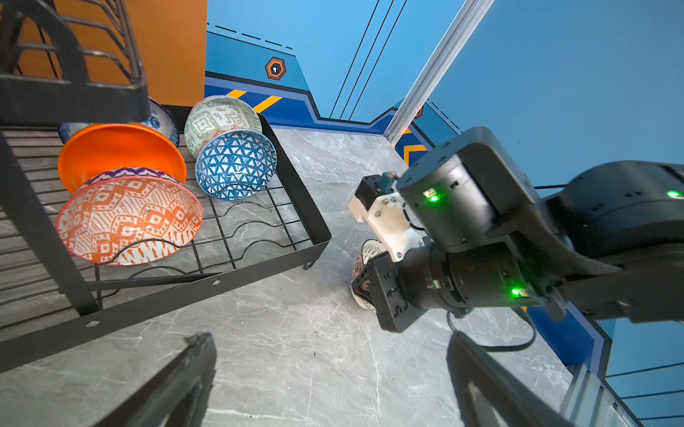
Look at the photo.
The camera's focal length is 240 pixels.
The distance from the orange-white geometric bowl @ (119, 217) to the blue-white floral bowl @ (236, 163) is 168 millimetres.
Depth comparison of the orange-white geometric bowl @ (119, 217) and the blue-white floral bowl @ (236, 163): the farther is the blue-white floral bowl.
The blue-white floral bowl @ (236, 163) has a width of 118 millimetres.
